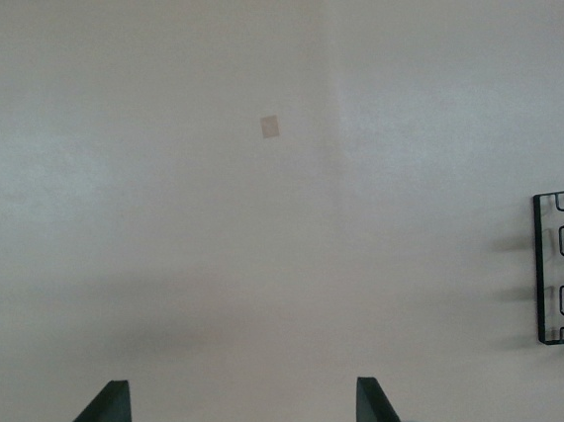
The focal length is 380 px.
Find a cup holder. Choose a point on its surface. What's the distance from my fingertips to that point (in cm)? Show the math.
Where the fingertips would meet: at (245, 386), depth: about 16.4 cm
Cup holder: at (556, 267), depth: about 56.2 cm
Forward = object depth - fingertip depth = 56.2 - 16.4 = 39.8 cm
Right of the fingertips: about 43.5 cm
Down from the fingertips: about -2.4 cm
Distance = sqrt(forward^2 + right^2 + down^2) = sqrt(39.8^2 + 43.5^2 + (-2.4)^2) = 59.0 cm
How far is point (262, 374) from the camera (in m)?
0.59
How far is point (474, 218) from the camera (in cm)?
55.6
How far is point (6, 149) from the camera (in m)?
0.56
